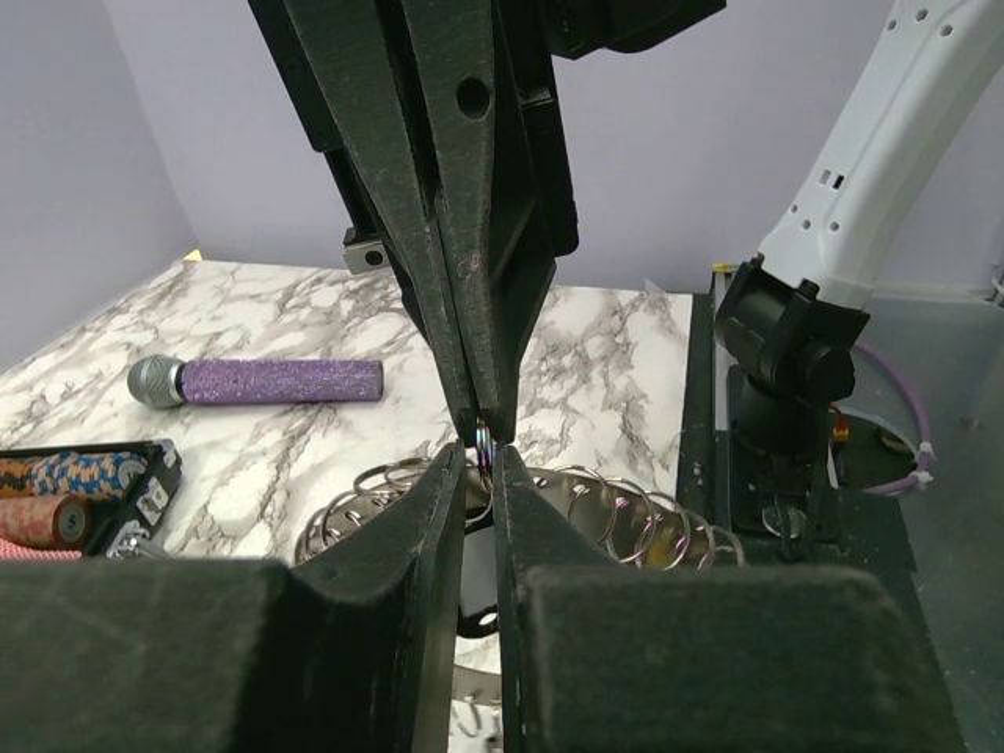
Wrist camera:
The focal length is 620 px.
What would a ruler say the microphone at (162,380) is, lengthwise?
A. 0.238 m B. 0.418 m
A. 0.238 m
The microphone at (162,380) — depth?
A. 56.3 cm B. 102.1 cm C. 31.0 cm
A. 56.3 cm
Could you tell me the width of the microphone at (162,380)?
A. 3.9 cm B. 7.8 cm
A. 3.9 cm
